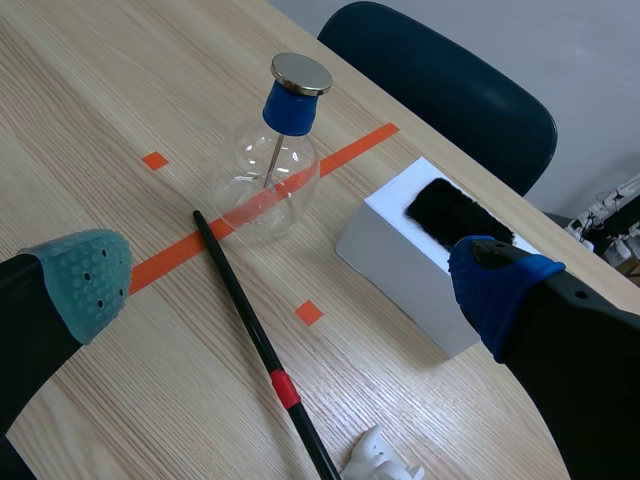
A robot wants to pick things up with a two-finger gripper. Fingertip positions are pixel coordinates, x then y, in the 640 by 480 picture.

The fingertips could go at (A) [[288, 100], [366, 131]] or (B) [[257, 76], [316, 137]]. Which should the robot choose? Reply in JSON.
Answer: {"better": "B", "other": "finger_hits_object"}

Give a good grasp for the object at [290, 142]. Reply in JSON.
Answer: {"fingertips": [[246, 97], [330, 127]]}

